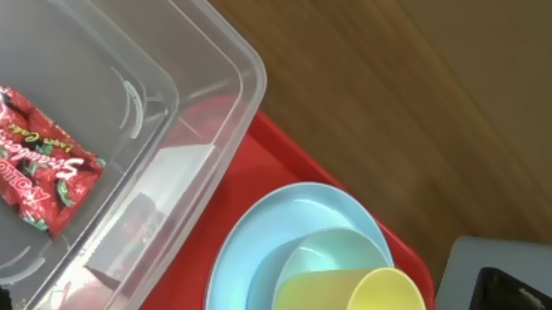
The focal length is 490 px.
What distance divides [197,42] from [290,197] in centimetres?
15.8

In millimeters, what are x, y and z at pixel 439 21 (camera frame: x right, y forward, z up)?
(172, 517, 142)

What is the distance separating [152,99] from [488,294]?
269 mm

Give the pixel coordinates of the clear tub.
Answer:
(196,63)

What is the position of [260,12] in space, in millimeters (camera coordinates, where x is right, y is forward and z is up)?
(-14, 400, 120)

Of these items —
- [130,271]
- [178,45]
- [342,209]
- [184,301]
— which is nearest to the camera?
[130,271]

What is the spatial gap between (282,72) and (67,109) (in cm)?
18.3

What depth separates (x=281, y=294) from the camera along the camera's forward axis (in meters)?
0.35

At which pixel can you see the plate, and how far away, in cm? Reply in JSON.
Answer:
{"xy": [242, 263], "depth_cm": 35.2}

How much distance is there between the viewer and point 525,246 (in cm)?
47.2

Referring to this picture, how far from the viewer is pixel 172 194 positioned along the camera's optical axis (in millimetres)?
243

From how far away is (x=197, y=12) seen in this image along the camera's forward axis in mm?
245

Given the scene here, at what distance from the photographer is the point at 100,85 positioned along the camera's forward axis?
0.30 meters

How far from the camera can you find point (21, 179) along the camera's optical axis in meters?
0.26

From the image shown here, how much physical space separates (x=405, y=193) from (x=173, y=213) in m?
0.31

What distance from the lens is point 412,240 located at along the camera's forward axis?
481 millimetres

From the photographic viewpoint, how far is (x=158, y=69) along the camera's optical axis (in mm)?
323

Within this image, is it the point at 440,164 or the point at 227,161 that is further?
the point at 440,164

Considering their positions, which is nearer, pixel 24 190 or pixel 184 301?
pixel 24 190
